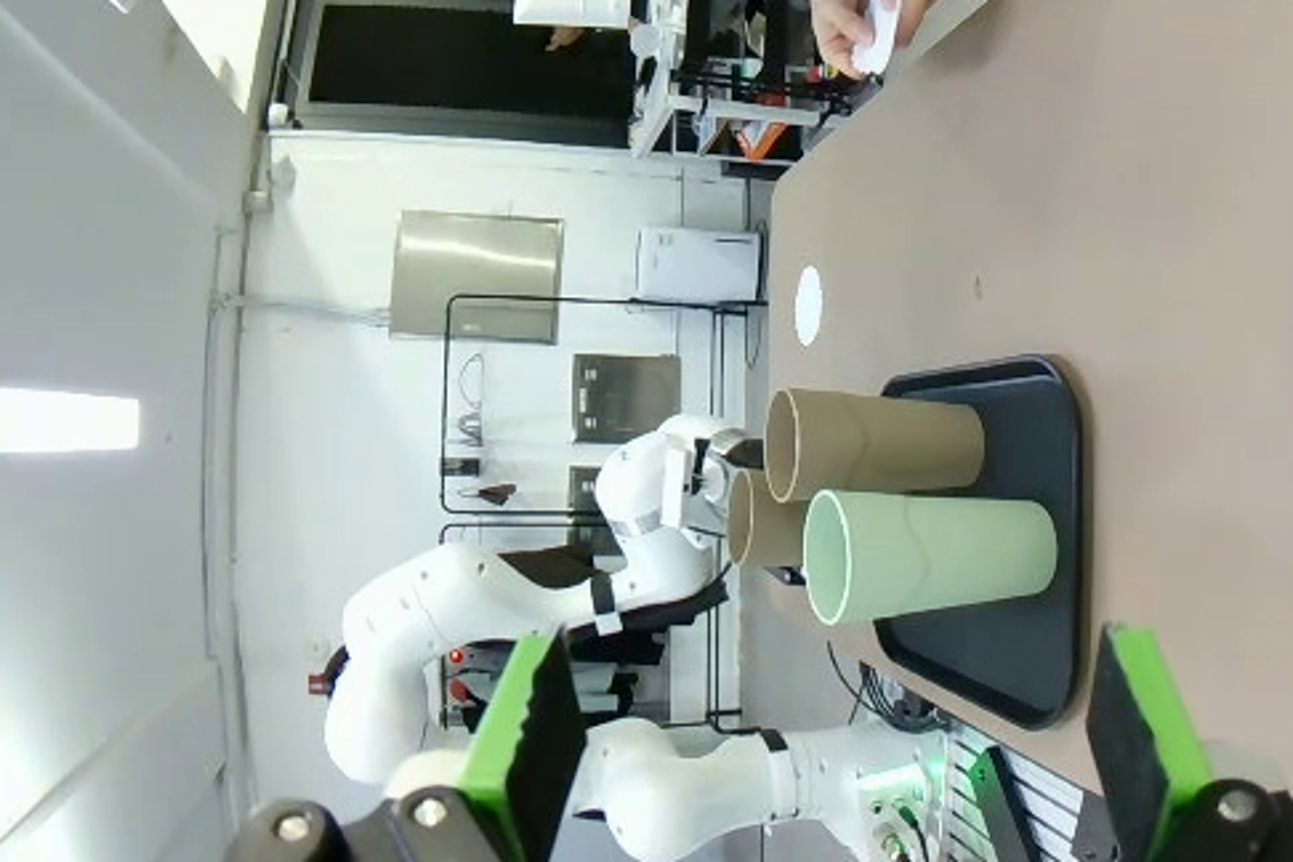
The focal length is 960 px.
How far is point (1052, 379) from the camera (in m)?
0.64
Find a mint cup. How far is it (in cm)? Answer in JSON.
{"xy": [887, 554], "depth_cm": 58.2}
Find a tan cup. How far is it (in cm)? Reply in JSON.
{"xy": [826, 440], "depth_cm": 68.1}
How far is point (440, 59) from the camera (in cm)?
449.5
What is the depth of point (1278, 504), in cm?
43.9
